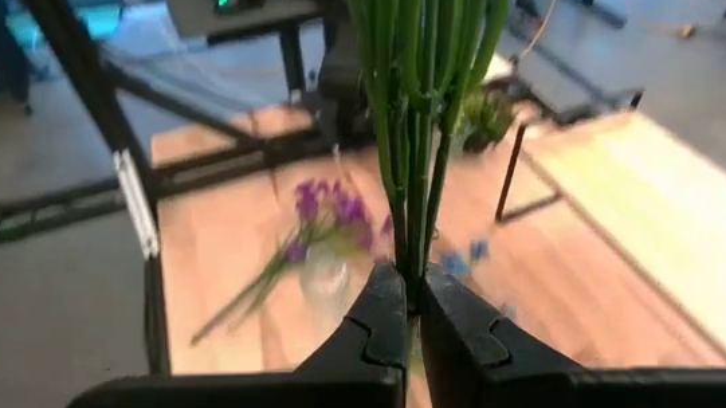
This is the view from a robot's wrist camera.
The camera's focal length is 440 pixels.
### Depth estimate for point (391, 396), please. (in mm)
About 35 millimeters from the camera.

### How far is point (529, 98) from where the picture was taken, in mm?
855 millimeters from the camera.

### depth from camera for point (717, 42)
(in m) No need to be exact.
The camera is 2.64 meters from point (717, 42).

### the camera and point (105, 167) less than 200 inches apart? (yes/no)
Yes.

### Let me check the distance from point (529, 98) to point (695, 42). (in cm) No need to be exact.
roughly 265 centimeters

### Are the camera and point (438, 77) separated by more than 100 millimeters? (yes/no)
No.

